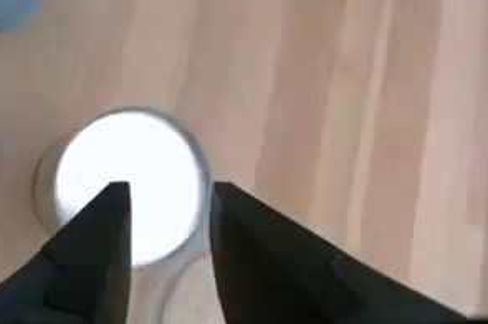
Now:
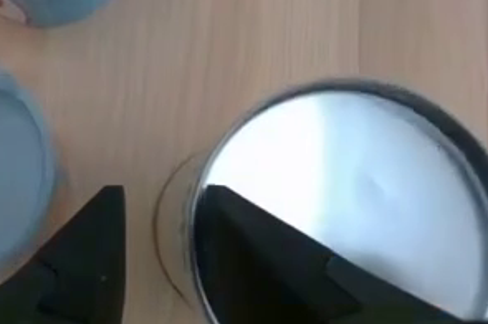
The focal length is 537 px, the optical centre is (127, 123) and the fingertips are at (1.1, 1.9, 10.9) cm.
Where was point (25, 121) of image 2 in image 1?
out of view
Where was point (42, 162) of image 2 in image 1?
out of view
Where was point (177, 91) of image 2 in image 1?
[63, 91]
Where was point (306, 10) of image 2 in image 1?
[153, 57]
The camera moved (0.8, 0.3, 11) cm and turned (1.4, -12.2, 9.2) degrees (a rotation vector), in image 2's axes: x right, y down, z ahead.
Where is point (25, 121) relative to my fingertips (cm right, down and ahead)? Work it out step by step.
Match in image 1: out of view, so can't triangulate
Depth by eye ≈ 15.3 cm
Right of the camera = (x − centre x) × depth / focal length = (25 − 127) × 15.3 / 537 = -2.9 cm
Down from the camera = (y − centre y) × depth / focal length = (121 − 123) × 15.3 / 537 = -0.1 cm
Offset = (right, down, depth) − fingertips = (-2.9, -0.1, 15.3) − (1.1, 1.9, 10.9) = (-4.0, -2.0, 4.4) cm
Between the fingers? no
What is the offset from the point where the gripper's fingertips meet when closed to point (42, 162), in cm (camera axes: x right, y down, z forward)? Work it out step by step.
Match in image 1: out of view, so can't triangulate
Depth by eye ≈ 15.1 cm
Right of the camera = (x − centre x) × depth / focal length = (42 − 127) × 15.1 / 537 = -2.4 cm
Down from the camera = (y − centre y) × depth / focal length = (162 − 123) × 15.1 / 537 = 1.1 cm
Offset = (right, down, depth) − fingertips = (-2.4, 1.1, 15.1) − (1.1, 1.9, 10.9) = (-3.5, -0.8, 4.2) cm
Between the fingers? no
